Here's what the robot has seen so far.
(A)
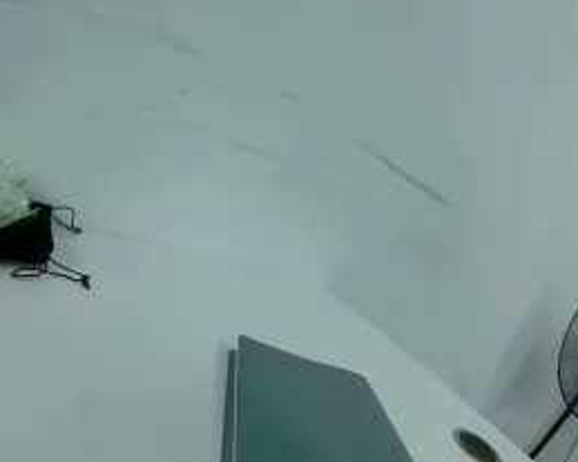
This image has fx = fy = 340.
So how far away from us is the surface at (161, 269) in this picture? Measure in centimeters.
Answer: 45.9
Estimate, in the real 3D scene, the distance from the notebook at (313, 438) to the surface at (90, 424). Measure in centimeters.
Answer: 14.6
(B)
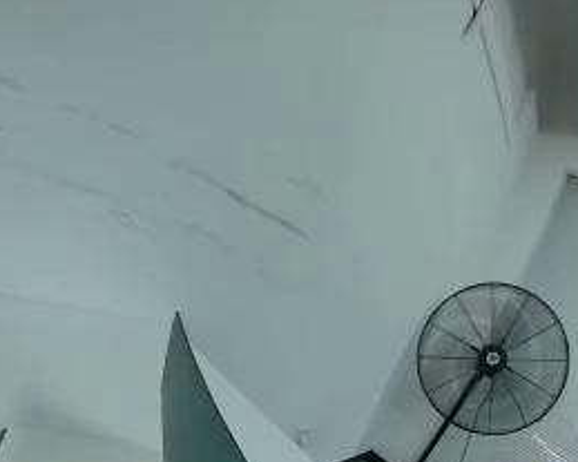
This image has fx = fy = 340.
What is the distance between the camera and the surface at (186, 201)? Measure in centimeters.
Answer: 64.5
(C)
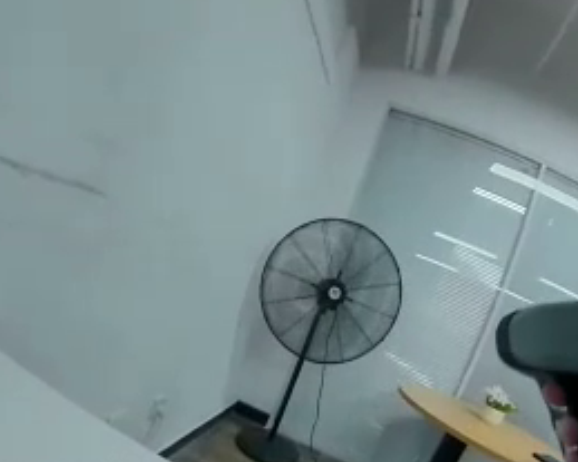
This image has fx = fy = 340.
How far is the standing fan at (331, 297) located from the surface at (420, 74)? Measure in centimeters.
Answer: 173.3
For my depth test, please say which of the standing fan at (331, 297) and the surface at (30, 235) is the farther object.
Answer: standing fan at (331, 297)
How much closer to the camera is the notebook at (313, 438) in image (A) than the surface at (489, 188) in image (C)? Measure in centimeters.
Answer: 197.0
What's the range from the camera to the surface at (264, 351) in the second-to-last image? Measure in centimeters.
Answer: 90.2
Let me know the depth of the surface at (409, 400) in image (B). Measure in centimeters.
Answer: 193.6
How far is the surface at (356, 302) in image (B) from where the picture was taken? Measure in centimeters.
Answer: 116.0
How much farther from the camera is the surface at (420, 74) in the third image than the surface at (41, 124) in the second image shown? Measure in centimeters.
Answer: 194.6
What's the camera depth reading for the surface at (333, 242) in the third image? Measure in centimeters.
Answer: 186.8
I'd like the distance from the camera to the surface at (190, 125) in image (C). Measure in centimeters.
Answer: 99.4
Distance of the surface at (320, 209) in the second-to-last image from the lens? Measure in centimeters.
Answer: 90.1
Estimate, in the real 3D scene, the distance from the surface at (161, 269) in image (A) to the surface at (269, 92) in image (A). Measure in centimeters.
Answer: 34.3
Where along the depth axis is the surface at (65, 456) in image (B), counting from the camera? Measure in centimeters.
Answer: 21.5
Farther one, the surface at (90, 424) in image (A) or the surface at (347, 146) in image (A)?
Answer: surface at (347, 146) in image (A)
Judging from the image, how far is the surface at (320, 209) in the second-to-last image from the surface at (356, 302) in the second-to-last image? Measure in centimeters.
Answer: 42.5
